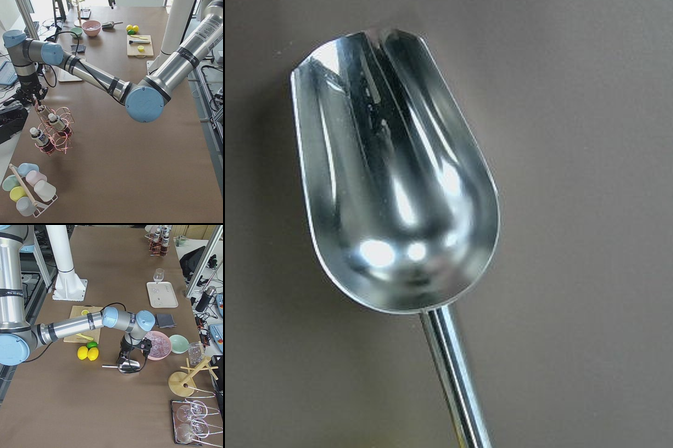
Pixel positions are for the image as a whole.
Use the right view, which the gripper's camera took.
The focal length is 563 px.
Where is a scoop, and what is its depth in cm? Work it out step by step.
Location: (400, 190)
Endpoints: (322, 264), (499, 236)
Apparent span = sqrt((499 - 322)^2 + (264 - 236)^2) = 179 px
True span: about 9.2 cm
Distance from the camera = focal length * true span / apparent span = 563 * 9.2 / 179 = 28.9 cm
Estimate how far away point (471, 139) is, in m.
0.286
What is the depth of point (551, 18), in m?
0.303
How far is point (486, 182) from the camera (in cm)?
28.8
